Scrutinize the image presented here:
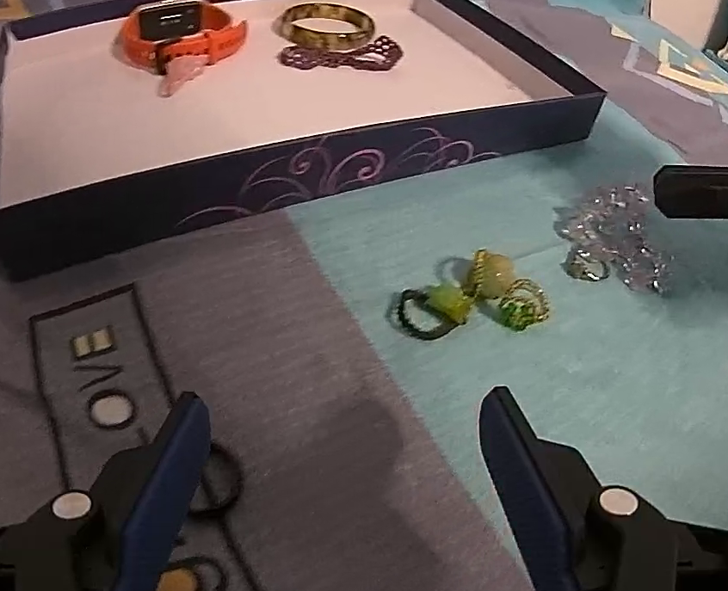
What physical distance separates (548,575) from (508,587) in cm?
6.1

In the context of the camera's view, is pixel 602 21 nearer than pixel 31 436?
No

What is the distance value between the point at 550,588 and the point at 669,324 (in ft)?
0.525

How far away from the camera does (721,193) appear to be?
6.74 inches

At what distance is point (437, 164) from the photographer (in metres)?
0.227

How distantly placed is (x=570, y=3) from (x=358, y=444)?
59.0cm

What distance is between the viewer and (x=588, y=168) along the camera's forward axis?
0.841 ft

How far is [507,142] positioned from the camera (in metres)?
0.240

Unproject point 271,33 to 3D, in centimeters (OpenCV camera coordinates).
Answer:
(-5.7, -16.4, 29.9)

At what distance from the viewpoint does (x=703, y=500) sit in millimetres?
143

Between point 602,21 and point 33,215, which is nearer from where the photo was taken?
point 33,215

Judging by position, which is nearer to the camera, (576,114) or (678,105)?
(576,114)

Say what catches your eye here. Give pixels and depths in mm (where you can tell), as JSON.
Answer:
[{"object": "box", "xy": [303, 190], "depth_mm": 198}, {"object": "bedspread", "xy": [638, 397], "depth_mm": 168}, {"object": "dark ring", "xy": [214, 479]}]

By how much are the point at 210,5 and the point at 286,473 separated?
27.2 cm

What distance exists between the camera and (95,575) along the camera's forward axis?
61mm

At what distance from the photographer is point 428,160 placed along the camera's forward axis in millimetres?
222

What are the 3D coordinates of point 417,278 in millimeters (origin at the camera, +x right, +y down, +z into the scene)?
(19, -6, 188)

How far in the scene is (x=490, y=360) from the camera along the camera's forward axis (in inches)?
6.69
